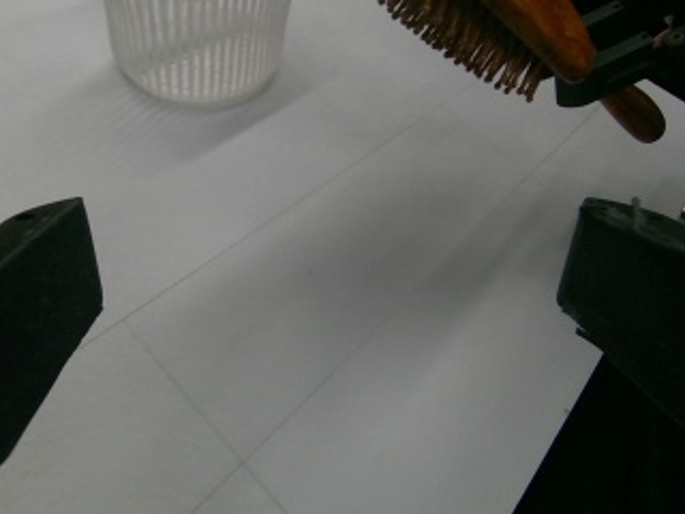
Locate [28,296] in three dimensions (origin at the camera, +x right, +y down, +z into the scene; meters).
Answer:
(-0.047, 0.006, 0.065)

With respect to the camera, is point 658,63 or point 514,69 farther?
point 658,63

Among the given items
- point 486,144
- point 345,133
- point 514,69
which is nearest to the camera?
point 514,69

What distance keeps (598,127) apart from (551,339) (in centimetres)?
25.0

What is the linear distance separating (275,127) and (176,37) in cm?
8.8

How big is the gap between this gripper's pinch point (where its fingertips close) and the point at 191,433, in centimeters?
14.9

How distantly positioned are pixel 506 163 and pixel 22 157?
34.3 cm

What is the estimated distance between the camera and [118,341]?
22.1 cm

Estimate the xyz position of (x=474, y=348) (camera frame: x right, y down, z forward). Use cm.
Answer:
(7.6, 5.3, 28.0)

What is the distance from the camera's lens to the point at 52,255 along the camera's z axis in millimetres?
70

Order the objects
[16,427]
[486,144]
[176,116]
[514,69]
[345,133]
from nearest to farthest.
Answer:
1. [16,427]
2. [514,69]
3. [176,116]
4. [345,133]
5. [486,144]

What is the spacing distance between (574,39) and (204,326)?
210 millimetres

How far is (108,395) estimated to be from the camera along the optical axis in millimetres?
207

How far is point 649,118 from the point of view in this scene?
27.2 cm

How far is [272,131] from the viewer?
329 millimetres

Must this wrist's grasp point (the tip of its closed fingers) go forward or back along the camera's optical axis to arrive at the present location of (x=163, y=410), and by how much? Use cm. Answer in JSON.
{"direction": "forward", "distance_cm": 10.4}

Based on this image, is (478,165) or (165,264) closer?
(165,264)

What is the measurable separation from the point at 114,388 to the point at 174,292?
5.7 centimetres

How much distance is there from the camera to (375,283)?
284 mm

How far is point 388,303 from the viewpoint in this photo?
0.280 m

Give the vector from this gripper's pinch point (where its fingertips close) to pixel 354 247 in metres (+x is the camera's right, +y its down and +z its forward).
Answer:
(0.012, -0.001, 0.187)

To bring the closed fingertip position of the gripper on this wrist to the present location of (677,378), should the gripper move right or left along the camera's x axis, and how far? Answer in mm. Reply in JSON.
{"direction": "right", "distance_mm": 53}

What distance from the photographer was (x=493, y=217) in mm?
344

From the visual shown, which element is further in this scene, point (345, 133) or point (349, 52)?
point (349, 52)

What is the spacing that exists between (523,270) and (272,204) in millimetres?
173

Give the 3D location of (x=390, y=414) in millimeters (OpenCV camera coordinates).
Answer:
(24, 81, 243)

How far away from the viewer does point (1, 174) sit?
0.250 m
